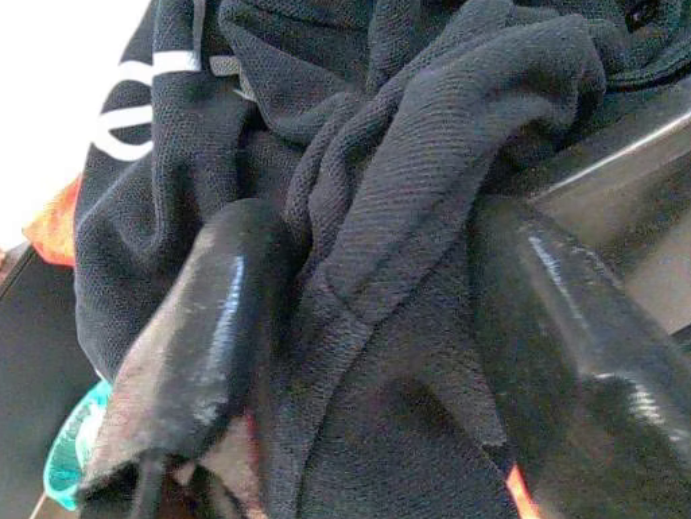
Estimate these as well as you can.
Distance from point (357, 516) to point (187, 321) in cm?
Roughly 6.3 cm.
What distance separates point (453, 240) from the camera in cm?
Roughly 8.5 cm.
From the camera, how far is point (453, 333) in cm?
Roughly 9.5 cm.
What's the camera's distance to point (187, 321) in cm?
Roughly 6.2 cm.
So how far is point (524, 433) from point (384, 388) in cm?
Roughly 3.1 cm.
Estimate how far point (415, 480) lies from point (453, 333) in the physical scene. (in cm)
Roughly 3.2 cm.
